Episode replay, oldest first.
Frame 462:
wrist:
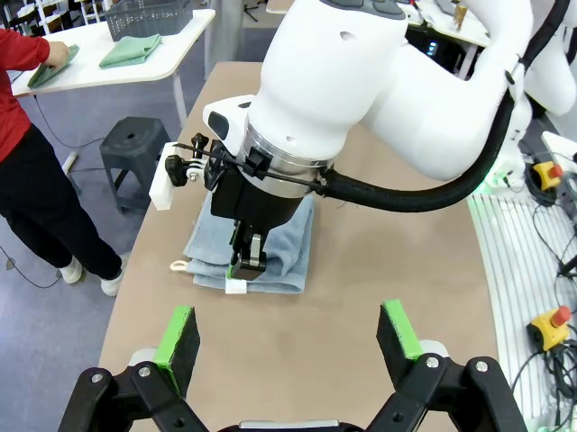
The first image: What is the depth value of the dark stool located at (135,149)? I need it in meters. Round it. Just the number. 1.3
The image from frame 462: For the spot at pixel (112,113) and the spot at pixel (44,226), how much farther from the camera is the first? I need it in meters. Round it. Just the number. 1.2
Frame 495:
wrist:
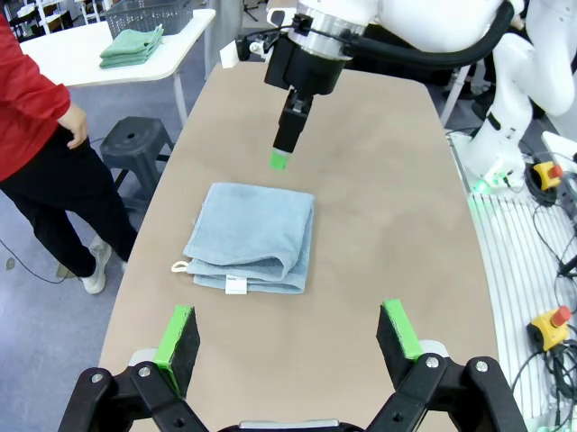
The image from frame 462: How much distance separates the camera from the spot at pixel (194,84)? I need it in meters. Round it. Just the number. 2.3
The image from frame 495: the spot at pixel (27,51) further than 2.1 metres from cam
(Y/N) N
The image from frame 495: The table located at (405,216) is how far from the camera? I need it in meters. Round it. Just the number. 0.6
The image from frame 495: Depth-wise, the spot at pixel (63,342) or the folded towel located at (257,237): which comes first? folded towel located at (257,237)
